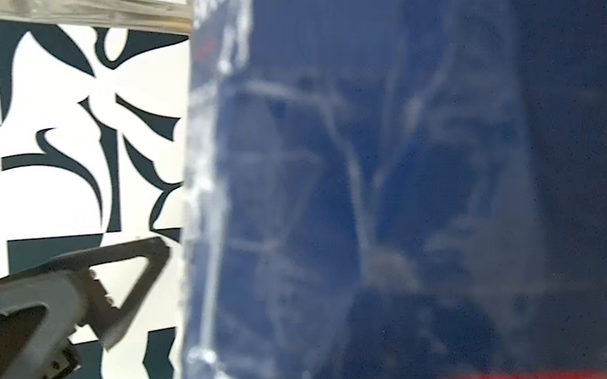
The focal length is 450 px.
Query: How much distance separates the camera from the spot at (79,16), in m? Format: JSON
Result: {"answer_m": 0.410}
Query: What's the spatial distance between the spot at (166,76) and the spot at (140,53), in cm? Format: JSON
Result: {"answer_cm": 5.4}
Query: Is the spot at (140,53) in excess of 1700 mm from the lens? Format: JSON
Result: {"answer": false}
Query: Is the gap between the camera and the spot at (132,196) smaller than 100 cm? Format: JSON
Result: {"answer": true}
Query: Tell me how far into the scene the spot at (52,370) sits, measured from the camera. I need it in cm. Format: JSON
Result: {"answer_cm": 20.5}
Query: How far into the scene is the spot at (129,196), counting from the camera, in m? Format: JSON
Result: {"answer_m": 0.792}
